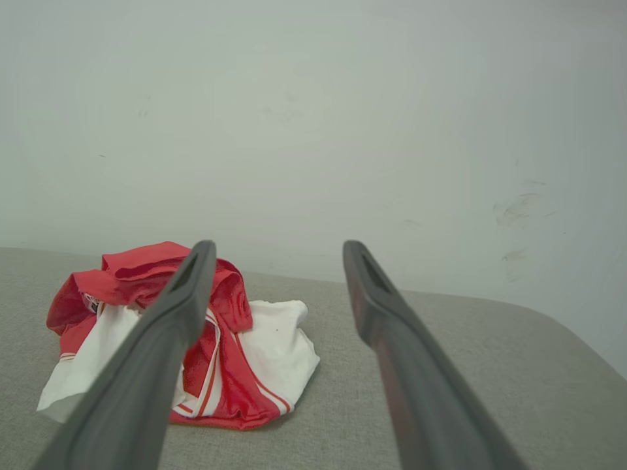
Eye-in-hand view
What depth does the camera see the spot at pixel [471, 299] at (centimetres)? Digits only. 54.6
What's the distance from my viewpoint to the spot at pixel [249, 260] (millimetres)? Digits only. 694
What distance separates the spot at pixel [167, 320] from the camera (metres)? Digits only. 0.074
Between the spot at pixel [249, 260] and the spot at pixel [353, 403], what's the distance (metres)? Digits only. 0.450
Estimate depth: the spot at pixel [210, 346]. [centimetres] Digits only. 29.1
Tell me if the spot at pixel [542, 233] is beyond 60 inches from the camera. no
